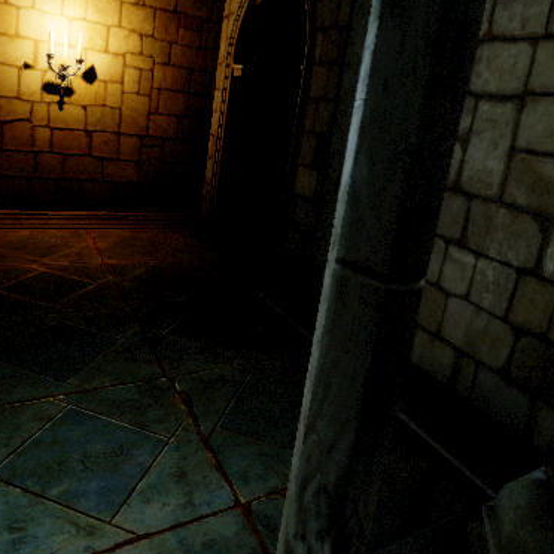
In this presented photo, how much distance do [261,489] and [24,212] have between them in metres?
5.27

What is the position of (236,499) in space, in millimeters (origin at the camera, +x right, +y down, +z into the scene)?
(-210, 1154, 2748)

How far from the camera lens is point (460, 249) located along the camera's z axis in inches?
137

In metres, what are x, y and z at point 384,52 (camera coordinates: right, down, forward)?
(0.13, -0.26, 0.52)

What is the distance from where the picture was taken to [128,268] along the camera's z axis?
559 centimetres

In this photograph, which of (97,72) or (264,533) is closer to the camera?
(264,533)

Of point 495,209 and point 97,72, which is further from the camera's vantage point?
point 97,72

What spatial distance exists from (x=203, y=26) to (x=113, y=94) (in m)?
1.67

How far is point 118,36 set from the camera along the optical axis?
613cm

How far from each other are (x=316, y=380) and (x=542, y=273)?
2.82 meters

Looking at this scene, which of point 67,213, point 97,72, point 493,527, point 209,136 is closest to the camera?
point 493,527

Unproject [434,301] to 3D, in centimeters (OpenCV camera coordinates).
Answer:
(123, 17, 374)

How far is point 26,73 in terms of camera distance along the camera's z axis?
5.83m

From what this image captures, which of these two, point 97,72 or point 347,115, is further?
point 97,72

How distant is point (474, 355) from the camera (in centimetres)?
347

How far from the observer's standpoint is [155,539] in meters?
2.47

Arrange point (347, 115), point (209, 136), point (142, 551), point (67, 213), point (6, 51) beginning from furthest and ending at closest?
1. point (209, 136)
2. point (67, 213)
3. point (6, 51)
4. point (347, 115)
5. point (142, 551)

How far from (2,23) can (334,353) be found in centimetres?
673

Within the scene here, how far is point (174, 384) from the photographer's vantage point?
11.9ft

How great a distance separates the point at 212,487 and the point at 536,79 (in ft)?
10.2

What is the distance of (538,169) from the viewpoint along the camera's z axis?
2920 mm

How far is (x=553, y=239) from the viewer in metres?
2.89

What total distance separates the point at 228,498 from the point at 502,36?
3332 mm
